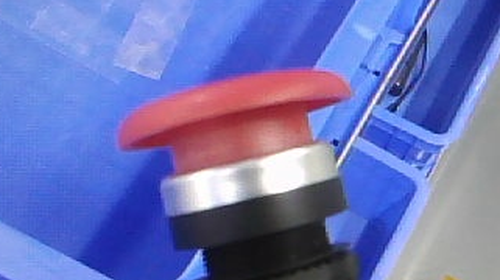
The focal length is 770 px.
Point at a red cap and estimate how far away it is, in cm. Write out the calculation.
Position in the image: (250, 117)
Edges: (121, 145), (349, 94)
Size in pixels = √((349 − 121)² + (145 − 94)²) = 234 px
True size ≈ 3.7 cm
Depth = focal length × true size / size in pixels = 770 × 3.7 / 234 = 12.2 cm
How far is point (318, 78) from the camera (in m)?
0.117
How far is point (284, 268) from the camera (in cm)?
11.6
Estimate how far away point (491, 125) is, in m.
1.485
